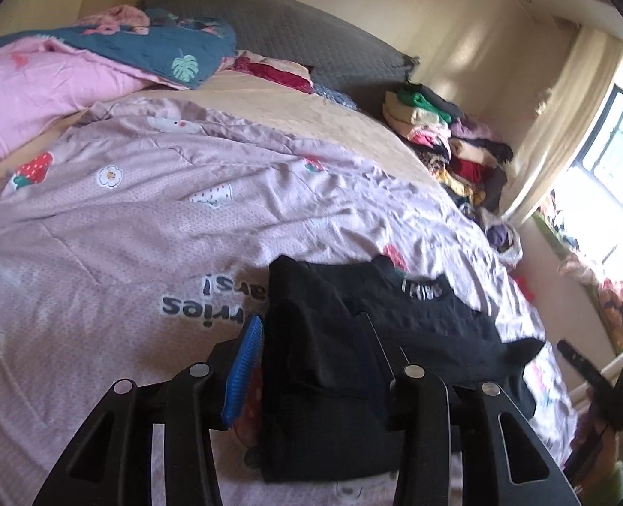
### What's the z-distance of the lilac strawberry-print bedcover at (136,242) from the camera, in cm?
Depth: 21.2 cm.

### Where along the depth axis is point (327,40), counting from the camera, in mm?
Estimated at 1391 mm.

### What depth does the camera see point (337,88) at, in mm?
Maybe 1605 mm.

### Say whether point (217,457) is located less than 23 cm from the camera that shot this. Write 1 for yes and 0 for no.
1

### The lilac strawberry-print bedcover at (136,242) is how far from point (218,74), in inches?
Close to 45.2 in.

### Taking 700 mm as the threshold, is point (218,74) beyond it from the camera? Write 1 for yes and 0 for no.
1

